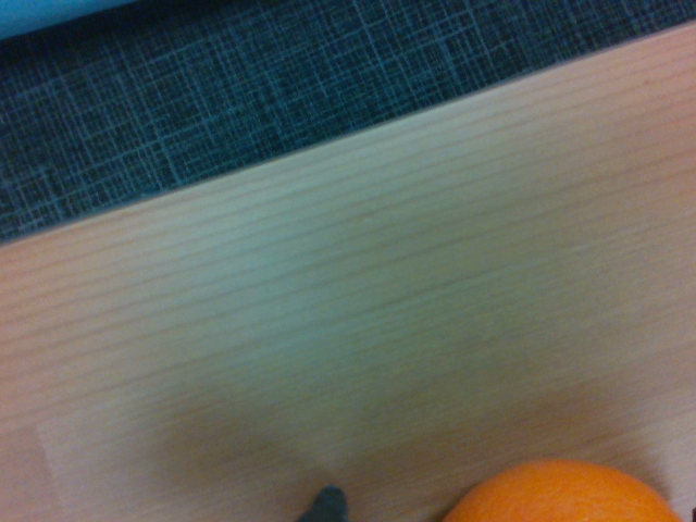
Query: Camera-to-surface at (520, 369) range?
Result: 0.120 m
